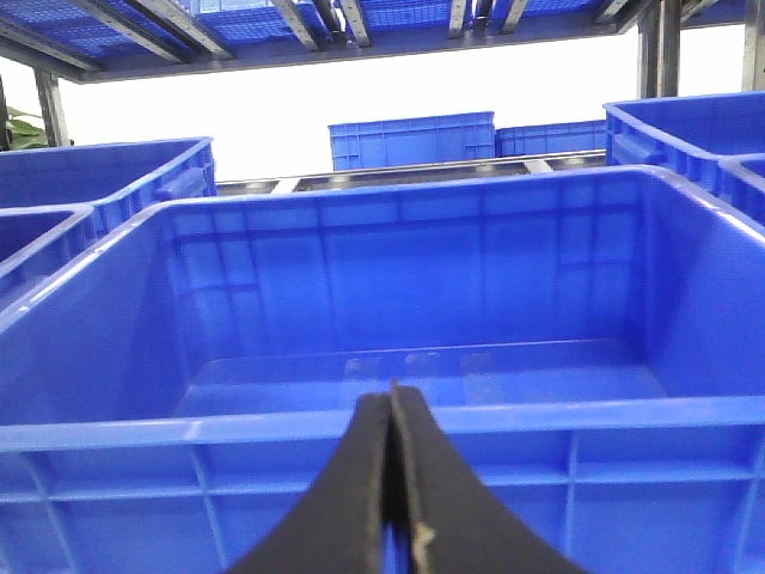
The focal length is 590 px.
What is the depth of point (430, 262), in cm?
52.0
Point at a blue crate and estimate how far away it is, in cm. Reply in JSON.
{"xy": [463, 136], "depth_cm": 153.7}
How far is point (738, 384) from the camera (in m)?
0.360
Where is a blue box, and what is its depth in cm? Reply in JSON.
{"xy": [46, 173], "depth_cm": 84.9}
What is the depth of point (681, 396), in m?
0.438
